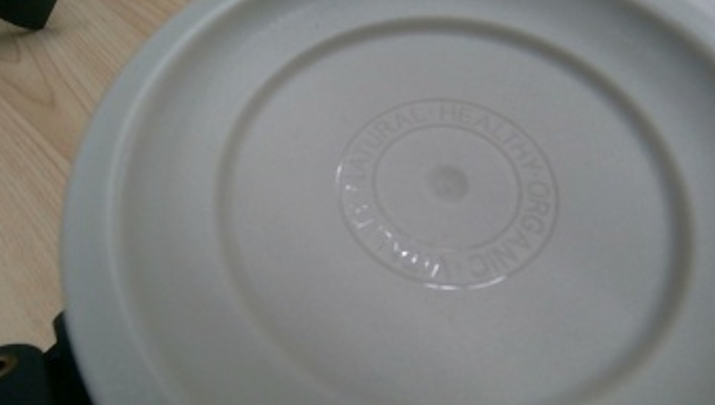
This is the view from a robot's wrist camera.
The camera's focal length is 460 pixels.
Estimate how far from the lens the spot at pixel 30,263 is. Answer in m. 0.169 metres
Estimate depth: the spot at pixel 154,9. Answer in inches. 10.1 inches
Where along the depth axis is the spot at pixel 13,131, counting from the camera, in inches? 8.1 inches
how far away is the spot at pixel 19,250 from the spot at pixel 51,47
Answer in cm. 12.1 centimetres
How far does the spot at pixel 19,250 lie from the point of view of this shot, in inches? 6.8 inches
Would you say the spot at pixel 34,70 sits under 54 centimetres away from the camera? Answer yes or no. yes
